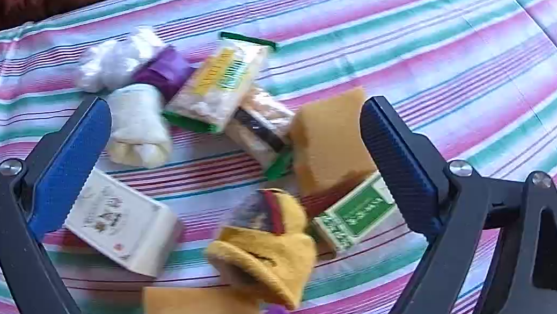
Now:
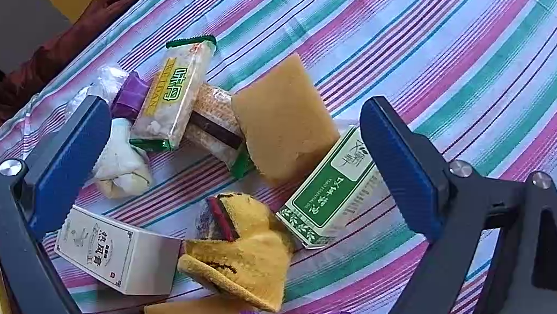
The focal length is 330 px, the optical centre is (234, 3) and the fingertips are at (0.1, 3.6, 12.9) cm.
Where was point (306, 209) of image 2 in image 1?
[345, 219]
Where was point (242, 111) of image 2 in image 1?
[312, 120]
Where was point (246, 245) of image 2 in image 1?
[289, 241]
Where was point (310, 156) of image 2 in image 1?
[356, 175]
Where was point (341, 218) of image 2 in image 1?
[370, 232]
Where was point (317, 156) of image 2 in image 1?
[360, 177]
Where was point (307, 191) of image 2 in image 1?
[348, 204]
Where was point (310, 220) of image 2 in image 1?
[347, 229]
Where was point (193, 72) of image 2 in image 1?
[252, 70]
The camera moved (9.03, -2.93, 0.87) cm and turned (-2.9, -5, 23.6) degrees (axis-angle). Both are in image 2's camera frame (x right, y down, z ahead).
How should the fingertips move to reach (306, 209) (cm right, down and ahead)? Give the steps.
Match in image 1: (345, 219)
Lens distortion: too large to triangulate
Depth ≈ 15.5 cm
Right of the camera ≈ 4.0 cm
Down from the camera ≈ 11.5 cm
Offset = (right, down, depth) - fingertips = (4.0, 11.5, 15.5) - (0.1, 3.6, 12.9) = (3.9, 7.9, 2.6) cm
Between the fingers? no
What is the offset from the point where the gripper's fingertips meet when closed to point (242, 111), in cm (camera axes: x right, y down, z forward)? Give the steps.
Match in image 1: (312, 120)
Lens distortion: small
Corrected for the turn = (312, 120) rotated by (2.9, 5, -23.6) degrees = (379, 58)
Parallax in x = 379 - 242 = 137 px
Pixels from centre = 379 - 234 = 145 px
Depth = (focal length · move right - pixels from centre · move ahead) / parallax = (330 · 9.03 - 145 · 0.87) / 137 = (2979.9 - 126.15) / 137 = 2853.75 / 137 = 20.8 cm
Right of the camera ≈ 0.5 cm
Down from the camera ≈ 7.0 cm
Offset = (right, down, depth) - fingertips = (0.5, 7.0, 20.8) - (0.1, 3.6, 12.9) = (0.4, 3.4, 7.9) cm
Between the fingers? no
